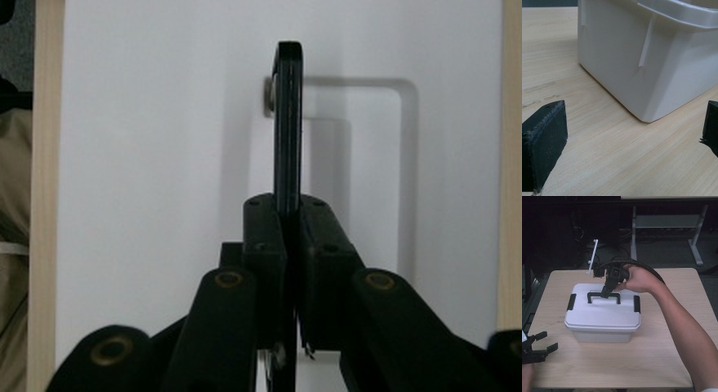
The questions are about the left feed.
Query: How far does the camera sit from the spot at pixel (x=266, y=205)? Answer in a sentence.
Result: The camera is separated from the spot at pixel (x=266, y=205) by 4.9 inches.
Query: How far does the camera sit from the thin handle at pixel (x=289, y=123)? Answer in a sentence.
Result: The camera is separated from the thin handle at pixel (x=289, y=123) by 4.2 inches.
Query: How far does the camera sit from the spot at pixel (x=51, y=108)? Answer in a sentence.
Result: The camera is separated from the spot at pixel (x=51, y=108) by 13.1 inches.
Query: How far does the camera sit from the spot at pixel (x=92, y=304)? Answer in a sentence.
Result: The camera is separated from the spot at pixel (x=92, y=304) by 12.1 inches.
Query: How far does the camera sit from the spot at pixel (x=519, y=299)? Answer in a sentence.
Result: The camera is separated from the spot at pixel (x=519, y=299) by 13.0 inches.
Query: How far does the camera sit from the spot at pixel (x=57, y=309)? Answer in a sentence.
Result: The camera is separated from the spot at pixel (x=57, y=309) by 12.3 inches.
